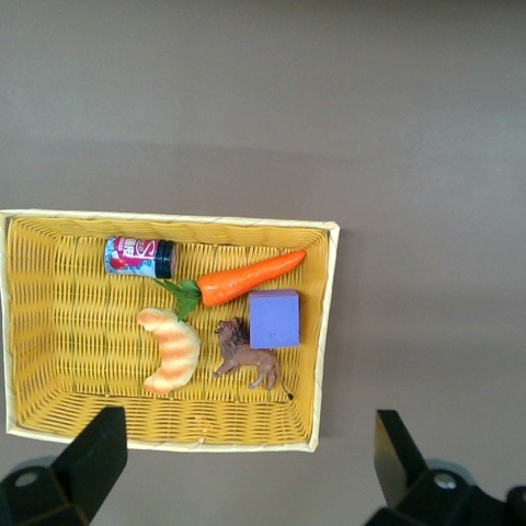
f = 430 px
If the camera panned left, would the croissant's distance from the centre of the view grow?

No.

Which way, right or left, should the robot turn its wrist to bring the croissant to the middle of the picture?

Left.

